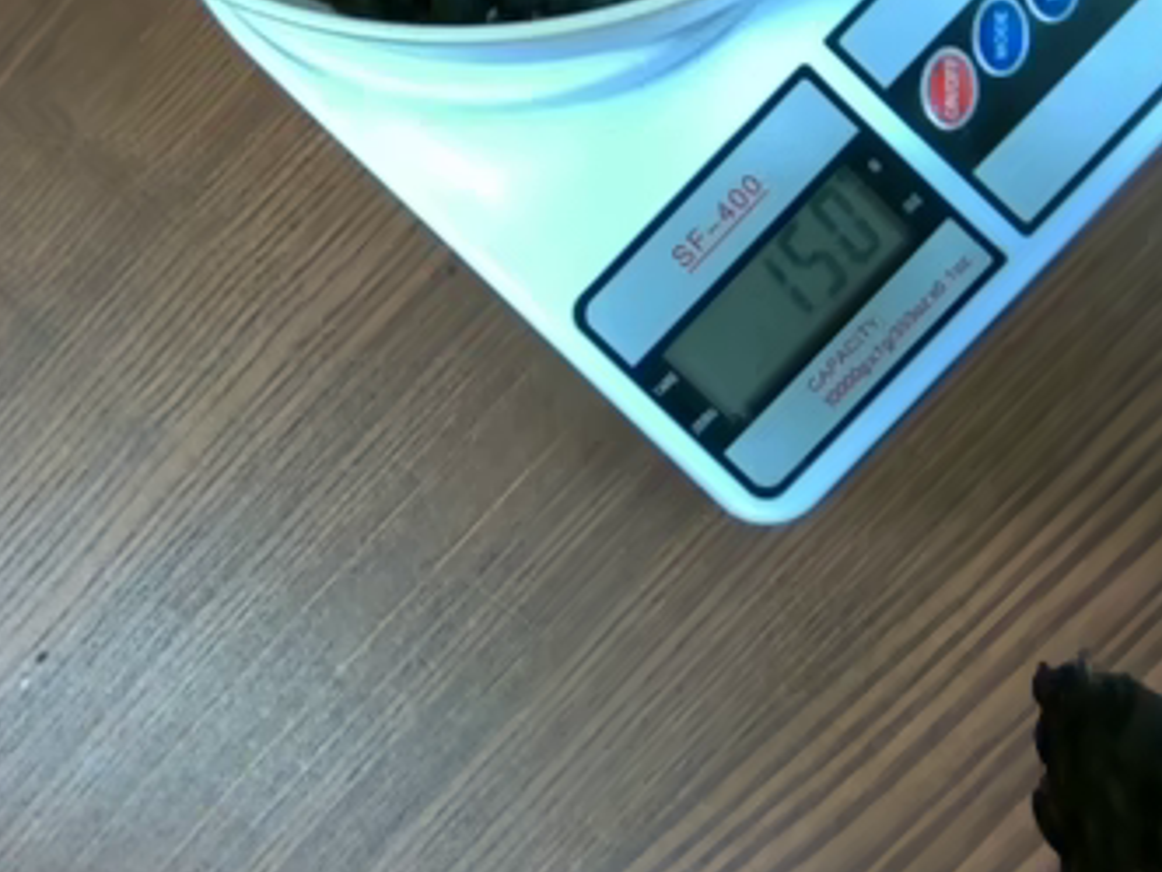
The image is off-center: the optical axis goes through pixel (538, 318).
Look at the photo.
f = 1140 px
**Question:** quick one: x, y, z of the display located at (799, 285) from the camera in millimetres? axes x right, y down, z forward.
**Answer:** (51, -7, 223)

